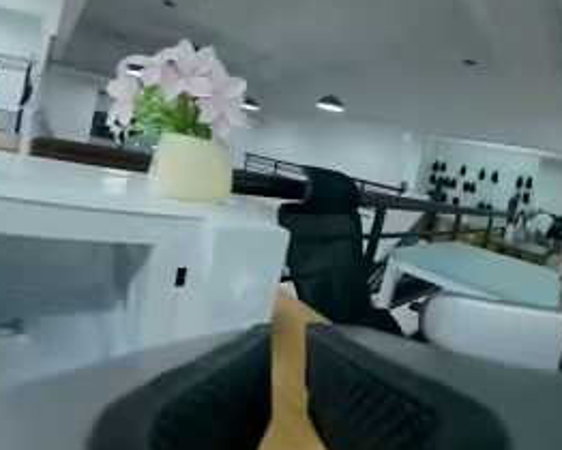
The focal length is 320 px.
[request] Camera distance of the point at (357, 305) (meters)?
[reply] 1.203 meters from the camera.
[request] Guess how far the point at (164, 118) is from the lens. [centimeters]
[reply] The camera is 33.6 centimeters from the point at (164, 118).
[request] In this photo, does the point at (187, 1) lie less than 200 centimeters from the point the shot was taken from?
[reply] Nope
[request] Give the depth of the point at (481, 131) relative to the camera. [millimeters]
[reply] It's 4129 millimeters away.
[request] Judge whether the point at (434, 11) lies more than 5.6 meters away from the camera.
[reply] Nope
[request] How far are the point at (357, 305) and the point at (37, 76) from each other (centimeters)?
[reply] The distance is about 540.9 centimeters.
